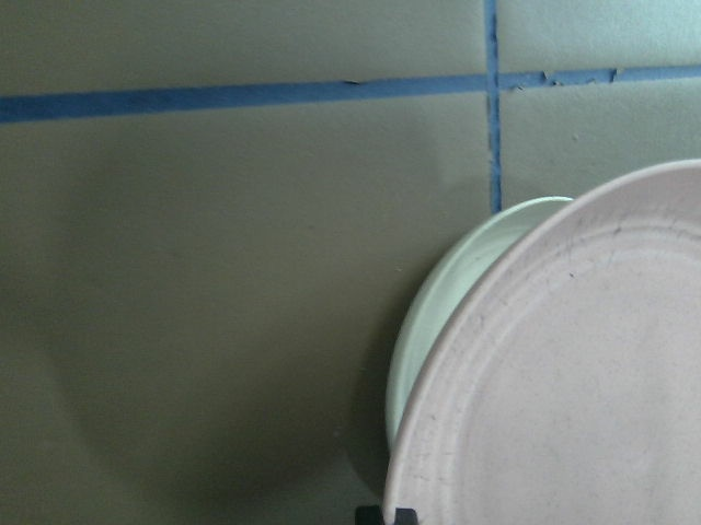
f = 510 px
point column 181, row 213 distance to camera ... 8.8 inches
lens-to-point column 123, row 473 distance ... 8.9 inches
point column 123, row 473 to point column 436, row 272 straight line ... 7.1 inches
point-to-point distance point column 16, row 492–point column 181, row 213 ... 5.2 inches
